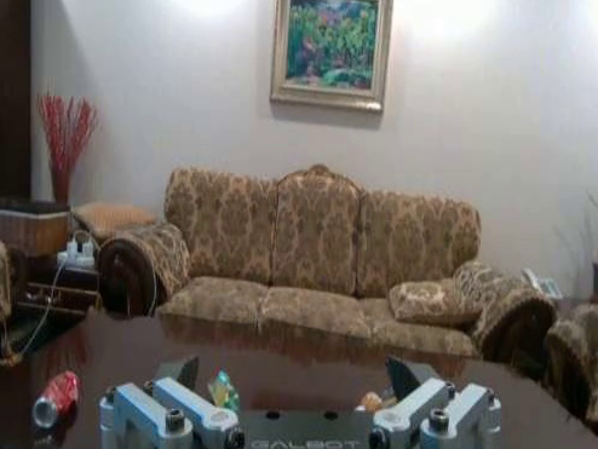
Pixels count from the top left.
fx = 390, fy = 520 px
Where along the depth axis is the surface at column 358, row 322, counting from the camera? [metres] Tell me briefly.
Roughly 2.03 m from the viewpoint.
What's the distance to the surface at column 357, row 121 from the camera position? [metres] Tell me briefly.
About 2.84 m.
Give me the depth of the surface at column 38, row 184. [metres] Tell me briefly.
It's 2.87 m away.
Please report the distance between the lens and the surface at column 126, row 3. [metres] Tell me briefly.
It's 2.78 m away.
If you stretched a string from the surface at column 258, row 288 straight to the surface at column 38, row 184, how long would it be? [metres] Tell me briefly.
It comes to 1.89 m.
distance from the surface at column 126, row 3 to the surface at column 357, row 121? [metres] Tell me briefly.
That's roughly 1.79 m.
